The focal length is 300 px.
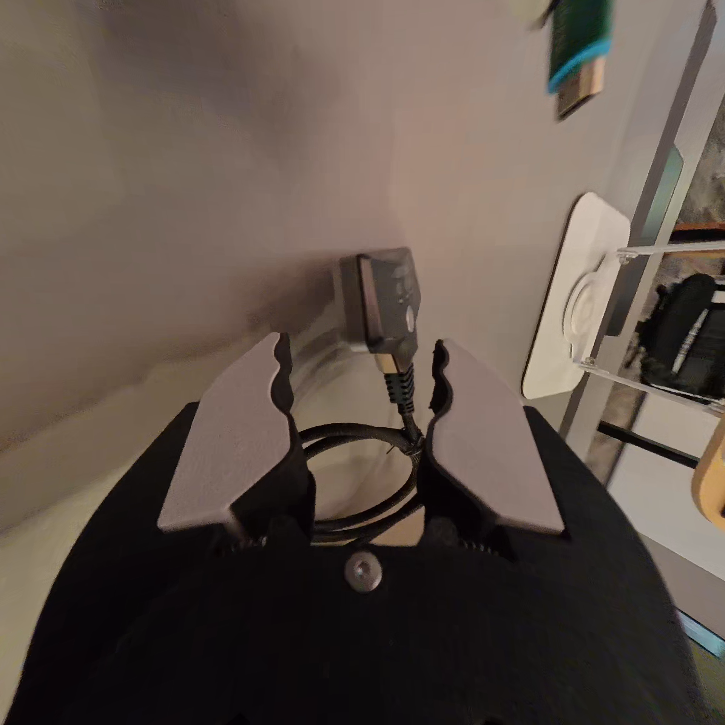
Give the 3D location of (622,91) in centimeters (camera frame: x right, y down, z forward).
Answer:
(25.2, -26.2, 29.5)

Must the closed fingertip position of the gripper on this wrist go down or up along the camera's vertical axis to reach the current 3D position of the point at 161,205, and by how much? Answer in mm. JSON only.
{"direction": "up", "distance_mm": 55}

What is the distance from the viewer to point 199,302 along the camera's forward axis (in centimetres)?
14.4

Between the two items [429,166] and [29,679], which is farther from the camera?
[429,166]

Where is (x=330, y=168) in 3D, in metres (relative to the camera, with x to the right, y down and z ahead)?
(-0.017, -0.103, 0.161)

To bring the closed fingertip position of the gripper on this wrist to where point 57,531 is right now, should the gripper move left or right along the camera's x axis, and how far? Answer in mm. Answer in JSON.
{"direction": "left", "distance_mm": 137}

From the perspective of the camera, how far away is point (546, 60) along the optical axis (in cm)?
22.6

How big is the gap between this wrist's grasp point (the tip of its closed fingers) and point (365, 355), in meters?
0.067

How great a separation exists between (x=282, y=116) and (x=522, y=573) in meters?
0.187

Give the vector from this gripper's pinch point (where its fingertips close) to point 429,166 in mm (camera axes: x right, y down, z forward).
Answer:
(43, -116, 53)

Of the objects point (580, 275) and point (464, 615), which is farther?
point (580, 275)

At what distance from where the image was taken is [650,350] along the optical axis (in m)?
1.332

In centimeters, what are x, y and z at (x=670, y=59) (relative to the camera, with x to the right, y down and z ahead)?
(33.2, -32.7, 32.8)

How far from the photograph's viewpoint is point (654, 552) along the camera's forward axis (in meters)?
3.767

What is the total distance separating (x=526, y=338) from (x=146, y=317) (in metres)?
0.336

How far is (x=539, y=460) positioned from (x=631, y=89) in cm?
43.8

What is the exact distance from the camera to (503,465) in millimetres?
72

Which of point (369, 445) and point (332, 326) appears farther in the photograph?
point (369, 445)

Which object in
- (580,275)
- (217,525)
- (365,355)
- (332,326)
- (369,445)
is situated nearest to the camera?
(217,525)

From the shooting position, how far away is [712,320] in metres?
1.549

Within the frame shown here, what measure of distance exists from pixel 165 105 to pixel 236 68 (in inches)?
1.37

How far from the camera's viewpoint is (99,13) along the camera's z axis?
103 mm

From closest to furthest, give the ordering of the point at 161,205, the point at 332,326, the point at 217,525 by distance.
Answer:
the point at 217,525
the point at 161,205
the point at 332,326

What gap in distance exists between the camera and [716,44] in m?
0.384

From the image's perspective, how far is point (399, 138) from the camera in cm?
17.8

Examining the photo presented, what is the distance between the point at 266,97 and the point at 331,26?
4.8 cm

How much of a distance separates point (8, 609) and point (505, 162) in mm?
387
